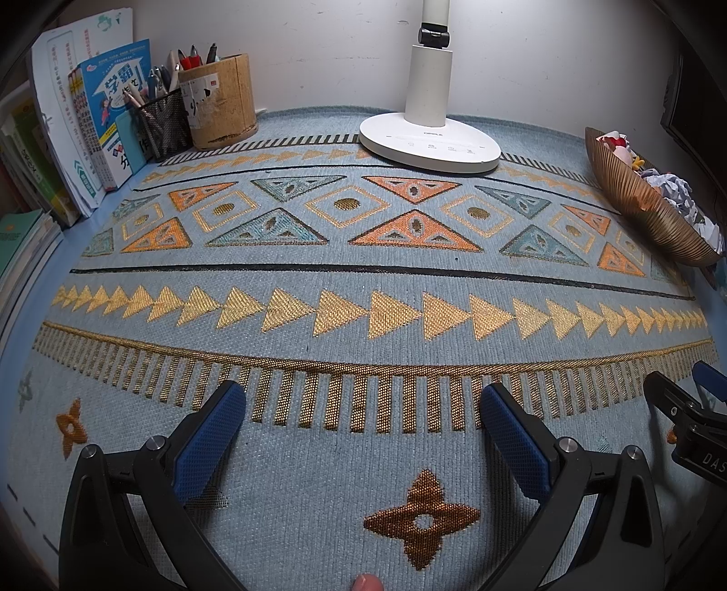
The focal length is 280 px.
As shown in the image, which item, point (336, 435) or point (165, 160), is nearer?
point (336, 435)

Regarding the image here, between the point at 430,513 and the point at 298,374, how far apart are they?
82 millimetres

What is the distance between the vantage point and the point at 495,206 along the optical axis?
0.663ft

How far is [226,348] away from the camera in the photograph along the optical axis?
0.416 feet

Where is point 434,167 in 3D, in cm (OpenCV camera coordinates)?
(6.6, -12.1, 22.2)

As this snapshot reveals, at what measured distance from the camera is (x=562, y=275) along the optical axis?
15.7cm

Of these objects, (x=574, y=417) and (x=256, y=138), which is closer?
(x=574, y=417)

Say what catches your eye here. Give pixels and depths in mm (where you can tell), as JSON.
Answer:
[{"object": "cork pen holder", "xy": [220, 108], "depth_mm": 244}, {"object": "mesh pen cup", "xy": [163, 120]}]

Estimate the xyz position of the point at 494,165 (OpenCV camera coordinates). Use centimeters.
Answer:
(13.4, -13.9, 23.4)

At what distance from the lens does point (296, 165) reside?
238 millimetres

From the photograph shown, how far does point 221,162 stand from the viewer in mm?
255

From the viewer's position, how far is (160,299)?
0.474 feet

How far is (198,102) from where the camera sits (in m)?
0.226

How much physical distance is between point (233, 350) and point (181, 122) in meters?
0.361

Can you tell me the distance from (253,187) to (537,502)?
0.287 meters

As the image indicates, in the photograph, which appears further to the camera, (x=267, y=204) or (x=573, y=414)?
(x=267, y=204)

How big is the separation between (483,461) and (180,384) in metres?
0.144

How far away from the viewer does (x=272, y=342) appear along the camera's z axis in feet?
0.425
